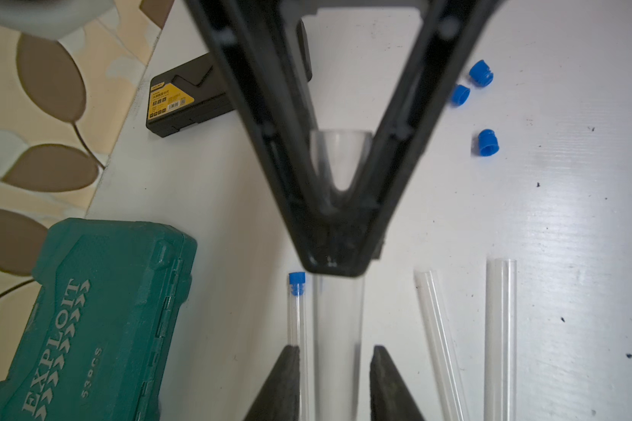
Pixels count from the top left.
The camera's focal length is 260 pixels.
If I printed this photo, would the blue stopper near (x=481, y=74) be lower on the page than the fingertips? No.
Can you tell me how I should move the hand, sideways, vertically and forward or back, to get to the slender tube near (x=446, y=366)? Right 8.8 centimeters / down 10.5 centimeters / forward 6.8 centimeters.
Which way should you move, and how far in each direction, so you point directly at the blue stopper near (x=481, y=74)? Right 14.6 centimeters / up 8.9 centimeters.
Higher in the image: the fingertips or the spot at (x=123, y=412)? The fingertips.
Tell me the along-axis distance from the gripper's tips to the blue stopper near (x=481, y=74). 22.3 centimeters.
